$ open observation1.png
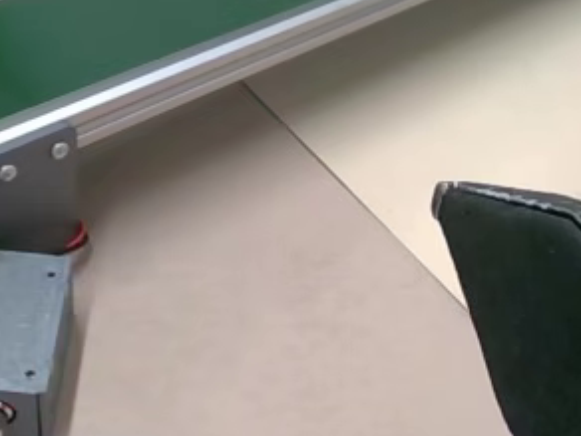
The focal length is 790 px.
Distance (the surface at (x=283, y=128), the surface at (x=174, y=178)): 7.0 cm
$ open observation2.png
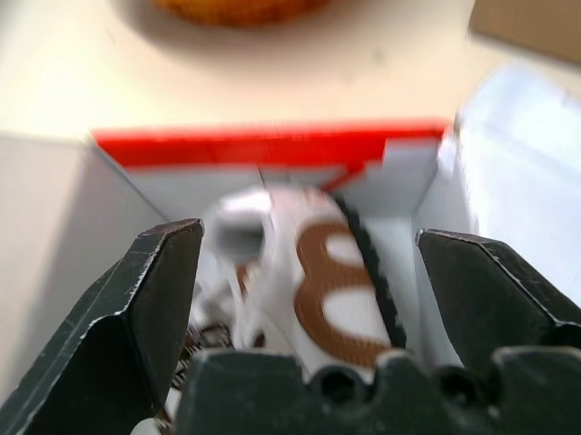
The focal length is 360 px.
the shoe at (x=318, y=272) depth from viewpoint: 12.9 cm
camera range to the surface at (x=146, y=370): 6.2 cm
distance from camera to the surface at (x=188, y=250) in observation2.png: 9.0 cm
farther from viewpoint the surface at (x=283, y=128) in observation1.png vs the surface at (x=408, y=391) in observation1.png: the surface at (x=283, y=128) in observation1.png
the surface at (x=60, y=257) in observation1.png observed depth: 27.9 cm
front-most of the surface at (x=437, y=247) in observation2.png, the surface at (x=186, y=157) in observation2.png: the surface at (x=437, y=247) in observation2.png
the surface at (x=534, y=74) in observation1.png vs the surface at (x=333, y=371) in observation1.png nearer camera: the surface at (x=333, y=371) in observation1.png
